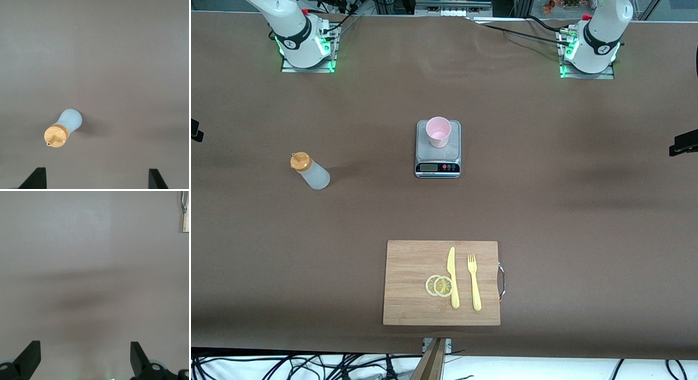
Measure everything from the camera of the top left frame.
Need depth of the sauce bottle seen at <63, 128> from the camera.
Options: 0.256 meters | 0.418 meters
0.418 meters
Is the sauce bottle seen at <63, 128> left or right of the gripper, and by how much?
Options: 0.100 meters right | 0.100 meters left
0.100 meters left
